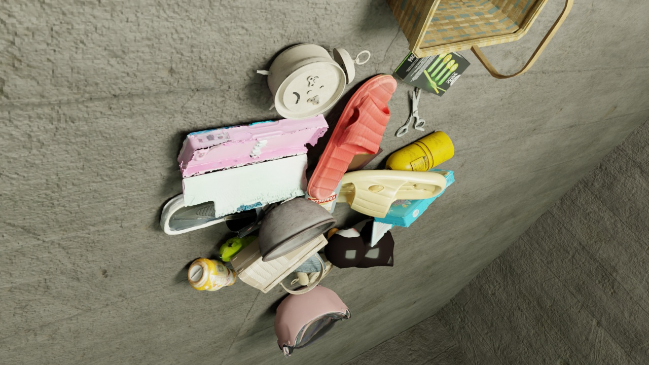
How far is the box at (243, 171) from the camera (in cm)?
72.5
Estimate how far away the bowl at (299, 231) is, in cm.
80.8
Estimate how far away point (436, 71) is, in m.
0.814
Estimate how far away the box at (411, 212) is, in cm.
111.8
